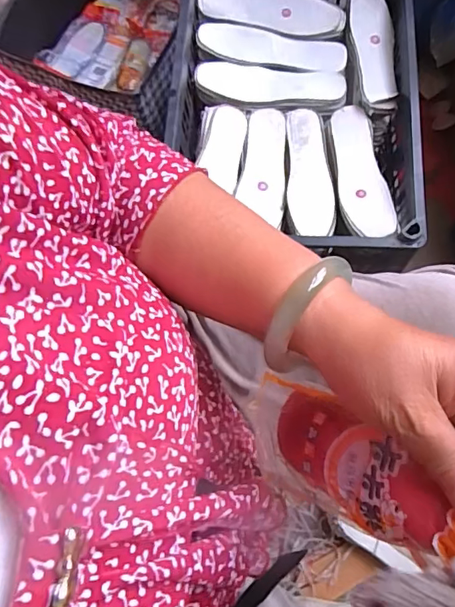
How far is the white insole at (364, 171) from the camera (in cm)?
70.9
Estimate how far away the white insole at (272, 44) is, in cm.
76.2
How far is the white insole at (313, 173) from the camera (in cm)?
71.8
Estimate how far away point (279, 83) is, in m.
0.743
